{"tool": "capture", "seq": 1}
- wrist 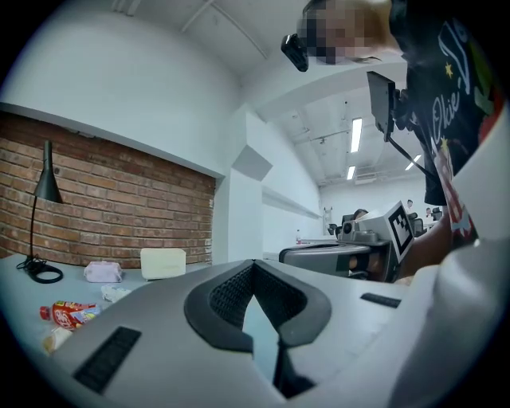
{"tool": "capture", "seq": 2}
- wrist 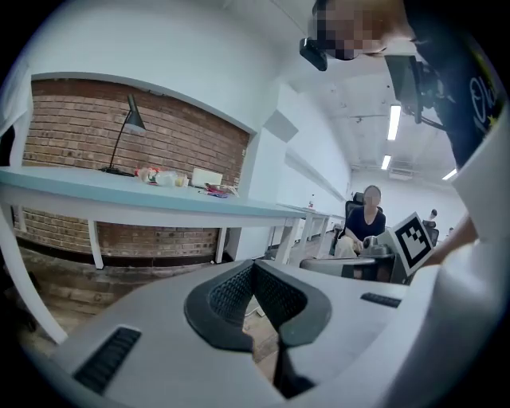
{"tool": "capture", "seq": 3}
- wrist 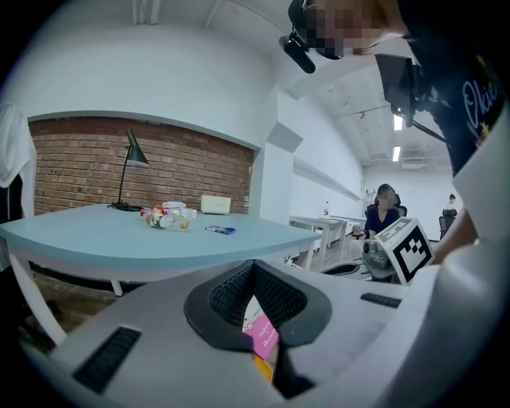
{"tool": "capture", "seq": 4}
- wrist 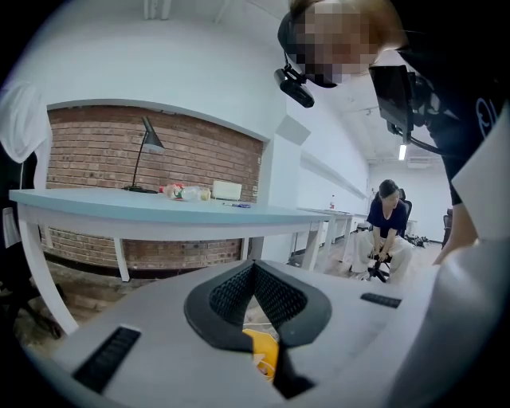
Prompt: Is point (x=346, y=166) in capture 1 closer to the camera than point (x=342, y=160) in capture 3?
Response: nope

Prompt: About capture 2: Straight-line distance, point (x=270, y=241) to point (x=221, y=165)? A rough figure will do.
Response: roughly 110 centimeters

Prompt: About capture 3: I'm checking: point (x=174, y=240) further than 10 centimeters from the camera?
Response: yep

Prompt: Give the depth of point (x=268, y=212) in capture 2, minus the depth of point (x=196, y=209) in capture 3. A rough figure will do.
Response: -54 centimeters

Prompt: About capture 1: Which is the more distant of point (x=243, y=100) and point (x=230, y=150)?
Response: point (x=243, y=100)

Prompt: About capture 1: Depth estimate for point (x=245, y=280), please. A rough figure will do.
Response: roughly 9 centimeters

